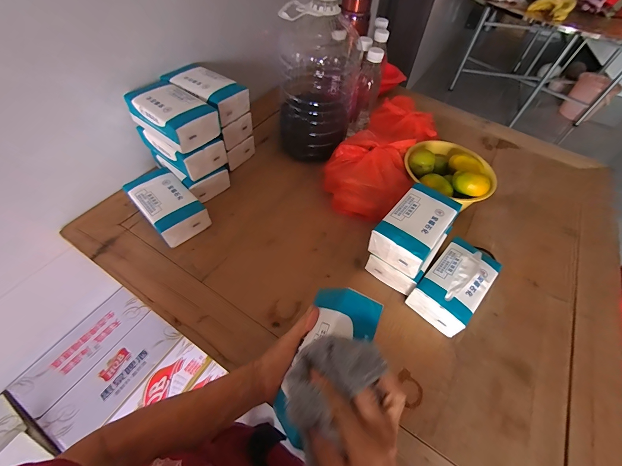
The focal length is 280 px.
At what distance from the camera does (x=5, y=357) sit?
0.583 meters

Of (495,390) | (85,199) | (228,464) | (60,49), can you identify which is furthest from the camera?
(85,199)

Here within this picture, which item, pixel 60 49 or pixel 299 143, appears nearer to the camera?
pixel 60 49

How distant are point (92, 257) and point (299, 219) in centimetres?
38.9

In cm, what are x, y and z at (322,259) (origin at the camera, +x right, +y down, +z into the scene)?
(2.2, 5.1, 54.9)

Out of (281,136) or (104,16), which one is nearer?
(104,16)

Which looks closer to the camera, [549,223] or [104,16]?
[104,16]

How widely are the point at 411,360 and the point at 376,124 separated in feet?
1.780

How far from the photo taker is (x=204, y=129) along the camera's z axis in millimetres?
515

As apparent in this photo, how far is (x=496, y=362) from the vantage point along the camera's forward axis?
0.450 metres

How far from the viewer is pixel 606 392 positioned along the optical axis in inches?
17.16

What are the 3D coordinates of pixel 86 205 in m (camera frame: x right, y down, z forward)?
(-0.471, -0.058, 0.594)

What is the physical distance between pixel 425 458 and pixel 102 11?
0.850 m

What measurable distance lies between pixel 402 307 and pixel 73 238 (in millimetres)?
613

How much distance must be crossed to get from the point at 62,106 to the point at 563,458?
952 millimetres

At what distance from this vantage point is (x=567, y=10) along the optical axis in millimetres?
1633

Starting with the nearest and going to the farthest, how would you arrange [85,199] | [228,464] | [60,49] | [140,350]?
[228,464] < [60,49] < [85,199] < [140,350]

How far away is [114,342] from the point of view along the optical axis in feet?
2.215

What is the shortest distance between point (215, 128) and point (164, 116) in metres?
0.086

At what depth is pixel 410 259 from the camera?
0.434m

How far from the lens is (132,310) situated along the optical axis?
719 mm

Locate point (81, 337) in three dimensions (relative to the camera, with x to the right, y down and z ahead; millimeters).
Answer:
(-549, 250, 677)

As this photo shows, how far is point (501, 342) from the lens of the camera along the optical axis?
465 mm
